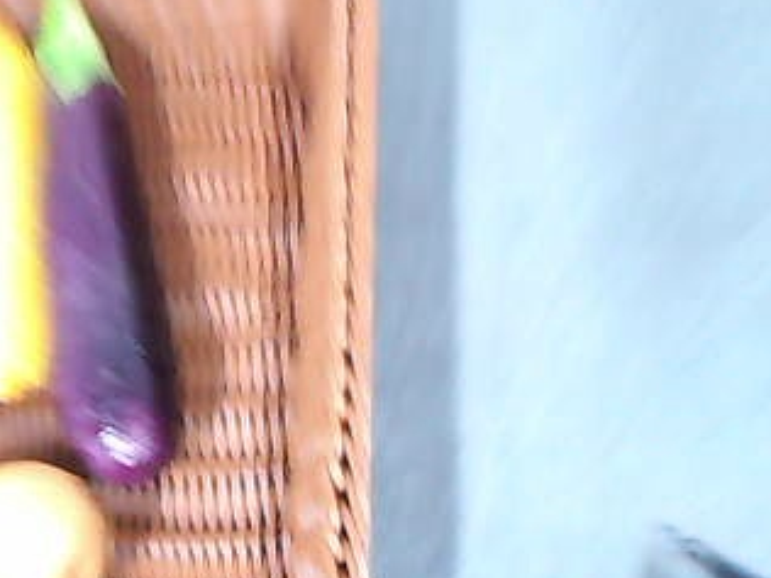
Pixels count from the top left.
Based on the photo, is the dark purple eggplant located at (111,337) too wide to grip with fingers that open to 4.7 cm?
No.
If the dark purple eggplant located at (111,337) were picked up and set down at the basket located at (262,254), which way would it have moved across the image: left or right?
right
